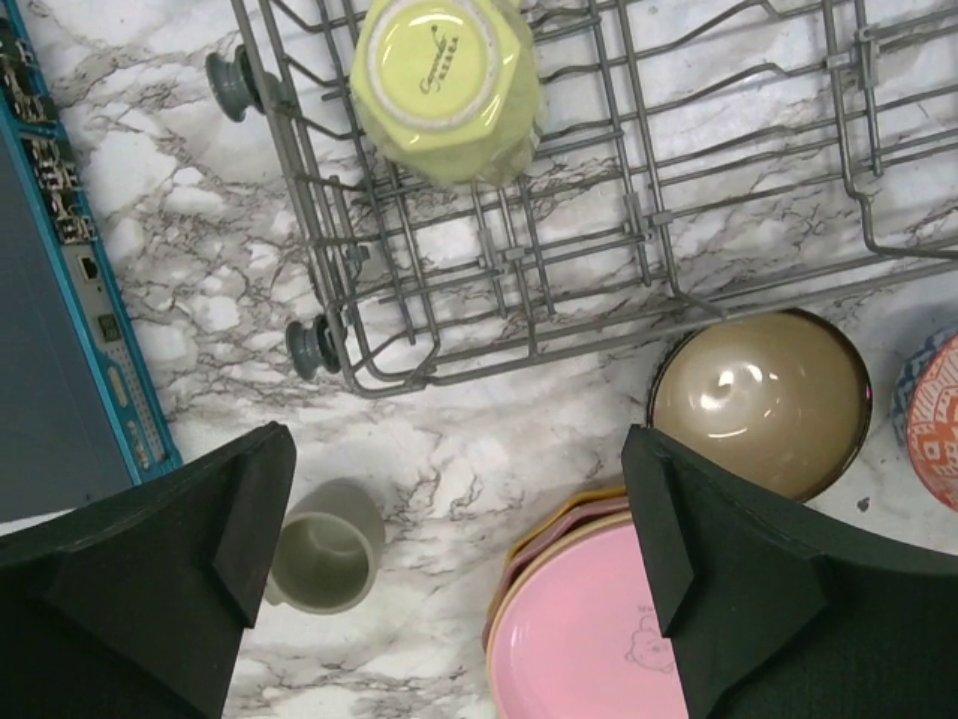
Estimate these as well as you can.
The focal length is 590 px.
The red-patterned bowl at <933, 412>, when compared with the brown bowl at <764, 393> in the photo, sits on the right.
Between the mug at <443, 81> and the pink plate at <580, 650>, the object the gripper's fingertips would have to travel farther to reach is the pink plate.
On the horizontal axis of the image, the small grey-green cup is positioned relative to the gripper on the left.
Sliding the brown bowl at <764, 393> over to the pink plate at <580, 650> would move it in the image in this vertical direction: down.
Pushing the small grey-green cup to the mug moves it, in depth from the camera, closer
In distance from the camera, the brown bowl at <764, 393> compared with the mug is farther.
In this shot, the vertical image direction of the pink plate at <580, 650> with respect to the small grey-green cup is down.
